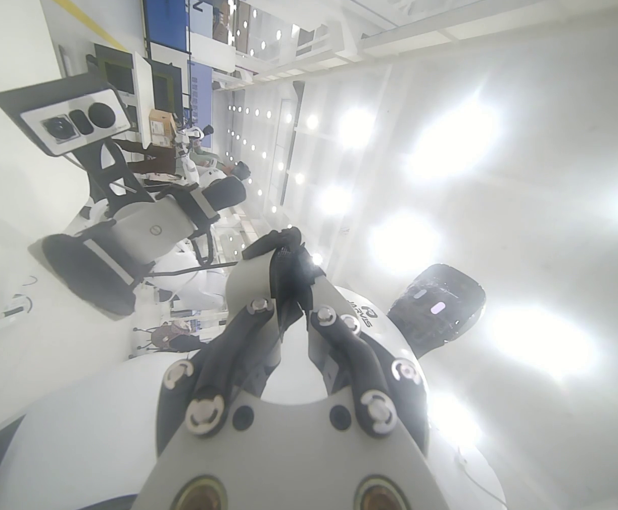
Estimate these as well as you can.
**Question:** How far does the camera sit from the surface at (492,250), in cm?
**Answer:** approx. 304.8 centimeters

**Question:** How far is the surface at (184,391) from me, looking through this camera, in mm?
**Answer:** approx. 62 millimeters

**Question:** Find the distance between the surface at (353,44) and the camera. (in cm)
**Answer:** approx. 441.6 centimeters

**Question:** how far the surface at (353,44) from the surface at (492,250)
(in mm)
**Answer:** approx. 4493 millimeters

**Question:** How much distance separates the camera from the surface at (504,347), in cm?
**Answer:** approx. 293.0 centimeters

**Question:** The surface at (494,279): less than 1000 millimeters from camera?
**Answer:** no

